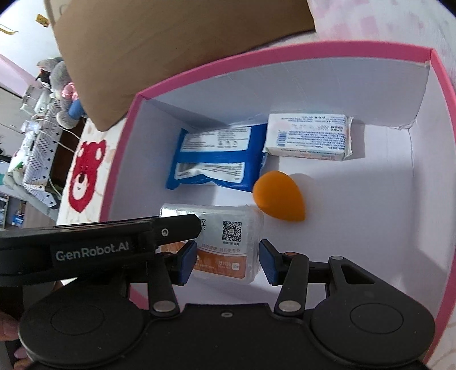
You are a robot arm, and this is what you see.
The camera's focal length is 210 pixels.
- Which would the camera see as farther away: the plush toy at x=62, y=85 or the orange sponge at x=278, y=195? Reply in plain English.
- Of the plush toy at x=62, y=85 and the orange sponge at x=278, y=195, the one farther from the camera is the plush toy.
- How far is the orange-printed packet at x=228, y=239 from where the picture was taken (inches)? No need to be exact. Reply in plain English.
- The orange-printed packet at x=228, y=239 has a depth from the camera of 5 in.
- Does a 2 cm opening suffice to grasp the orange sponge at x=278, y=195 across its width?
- No
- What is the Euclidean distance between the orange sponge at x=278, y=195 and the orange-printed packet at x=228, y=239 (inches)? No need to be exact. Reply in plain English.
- The distance of the orange sponge at x=278, y=195 from the orange-printed packet at x=228, y=239 is about 3 in.
